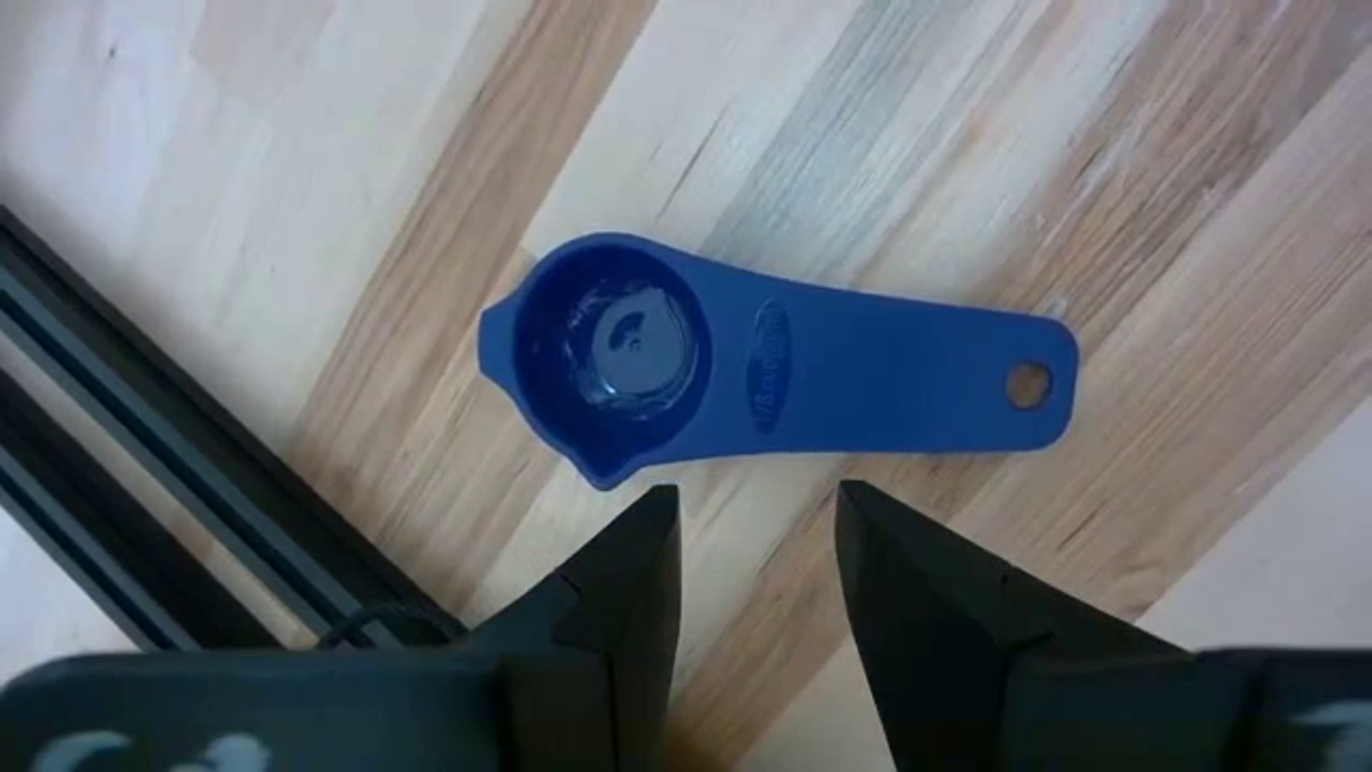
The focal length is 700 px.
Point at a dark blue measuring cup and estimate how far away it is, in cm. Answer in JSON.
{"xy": [669, 357], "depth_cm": 17.2}
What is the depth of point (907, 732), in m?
0.079
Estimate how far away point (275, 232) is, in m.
0.212
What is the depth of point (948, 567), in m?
0.074
